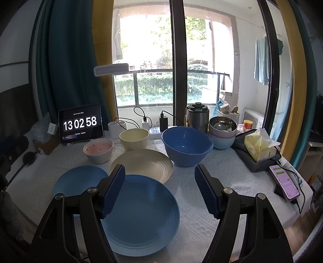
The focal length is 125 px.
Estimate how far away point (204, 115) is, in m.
0.430
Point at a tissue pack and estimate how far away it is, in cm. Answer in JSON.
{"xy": [259, 147], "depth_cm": 32.3}
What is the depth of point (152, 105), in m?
2.158
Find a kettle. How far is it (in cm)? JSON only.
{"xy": [198, 118], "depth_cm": 43.8}
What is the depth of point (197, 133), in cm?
43.5
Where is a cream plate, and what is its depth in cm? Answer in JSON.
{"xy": [143, 163], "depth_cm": 41.3}
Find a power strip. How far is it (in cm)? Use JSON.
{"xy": [155, 131], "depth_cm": 59.2}
